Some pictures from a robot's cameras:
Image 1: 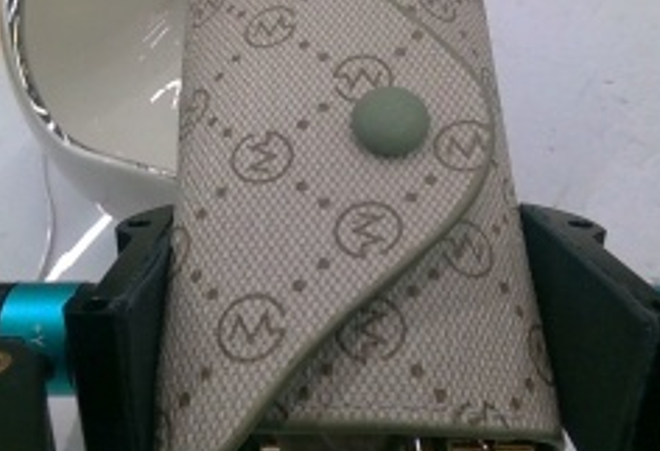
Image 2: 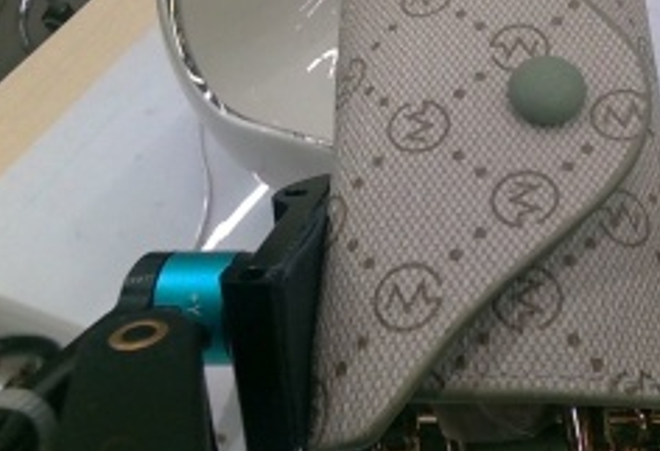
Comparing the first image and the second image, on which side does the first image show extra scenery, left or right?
Right
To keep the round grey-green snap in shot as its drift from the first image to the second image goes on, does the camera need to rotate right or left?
Right
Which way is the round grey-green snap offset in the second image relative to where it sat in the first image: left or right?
Right
